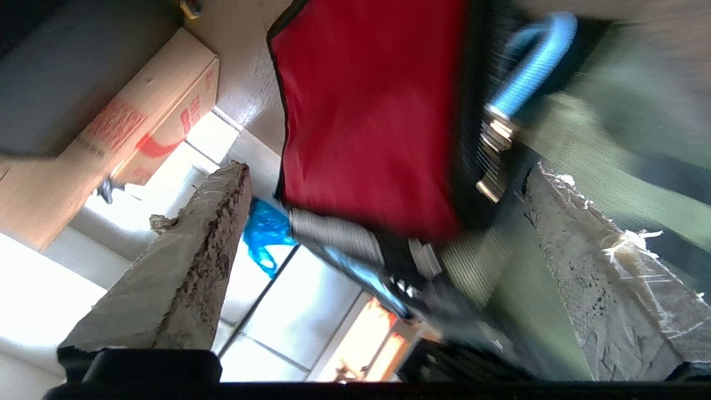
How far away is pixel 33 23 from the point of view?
0.247 m

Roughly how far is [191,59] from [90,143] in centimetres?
17.9

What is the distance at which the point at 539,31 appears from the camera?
20.0cm

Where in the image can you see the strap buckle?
[497,147]

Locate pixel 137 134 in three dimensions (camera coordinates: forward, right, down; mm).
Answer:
(493, -303, -96)

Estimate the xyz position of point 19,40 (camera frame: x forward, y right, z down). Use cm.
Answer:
(24.5, -23.0, -11.2)

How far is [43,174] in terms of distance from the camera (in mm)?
458

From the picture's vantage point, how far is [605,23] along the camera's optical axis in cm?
18.2

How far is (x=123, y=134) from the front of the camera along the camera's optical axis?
486 millimetres

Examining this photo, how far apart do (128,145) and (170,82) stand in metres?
0.106

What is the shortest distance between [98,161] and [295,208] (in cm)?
30.8

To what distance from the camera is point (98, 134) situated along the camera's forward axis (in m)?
0.474

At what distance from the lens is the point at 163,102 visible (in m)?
0.507

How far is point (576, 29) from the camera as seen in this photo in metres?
0.189

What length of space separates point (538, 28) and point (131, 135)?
19.79 inches
